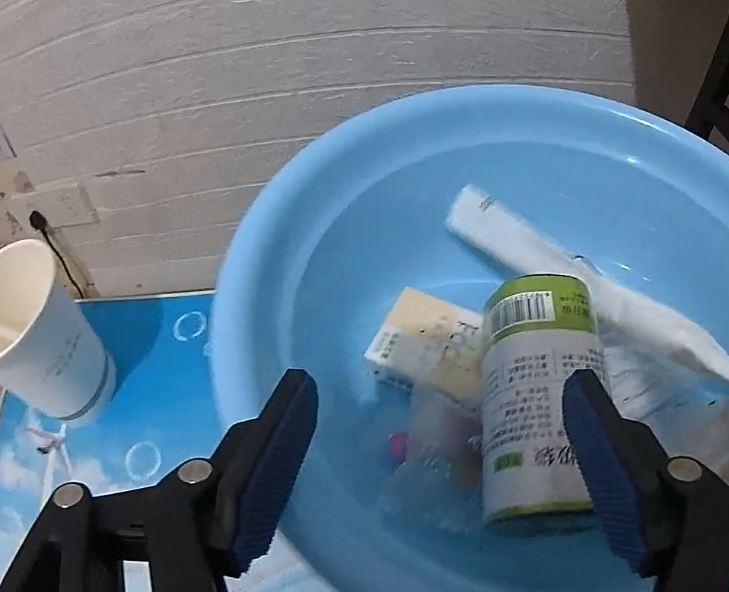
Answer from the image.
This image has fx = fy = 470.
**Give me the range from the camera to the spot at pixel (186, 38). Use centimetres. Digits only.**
48.9

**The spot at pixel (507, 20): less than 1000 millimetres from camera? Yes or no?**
Yes.

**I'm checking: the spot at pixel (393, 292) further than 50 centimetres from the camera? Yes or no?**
No.

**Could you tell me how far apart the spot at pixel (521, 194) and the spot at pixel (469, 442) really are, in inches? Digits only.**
5.4

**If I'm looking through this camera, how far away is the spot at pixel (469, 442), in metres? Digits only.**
0.172

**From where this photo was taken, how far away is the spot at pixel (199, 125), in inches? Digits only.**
23.4

